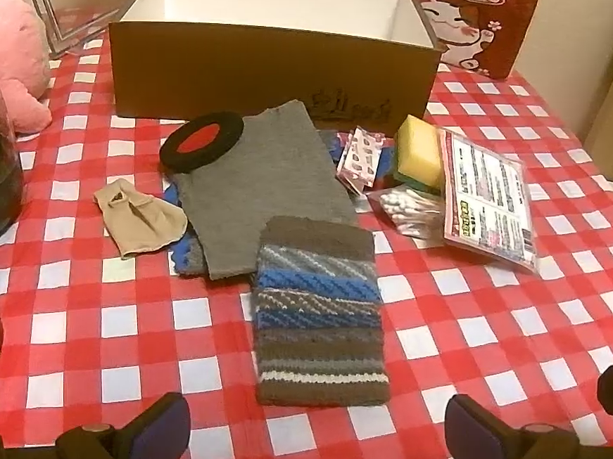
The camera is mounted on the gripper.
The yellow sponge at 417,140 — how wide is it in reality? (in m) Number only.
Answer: 0.043
